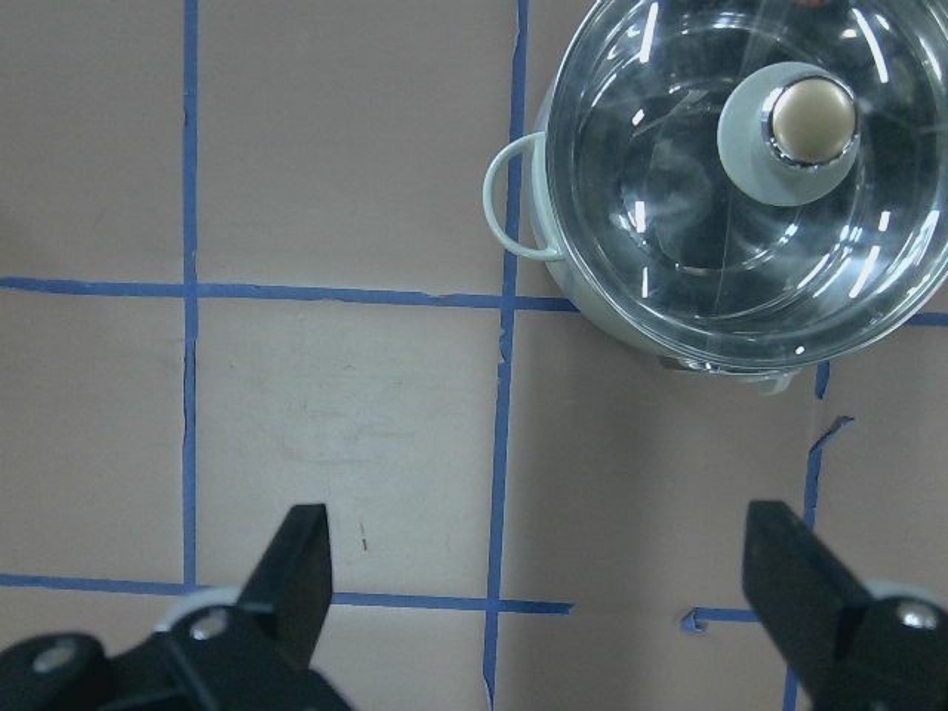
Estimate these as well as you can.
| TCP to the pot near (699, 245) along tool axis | 32.8cm. |
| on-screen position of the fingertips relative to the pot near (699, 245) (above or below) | Below. |
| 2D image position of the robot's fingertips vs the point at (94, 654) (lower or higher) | Higher. |
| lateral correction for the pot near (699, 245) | Right. |
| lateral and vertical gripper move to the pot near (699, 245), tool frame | 12.5cm right and 4.6cm up. |
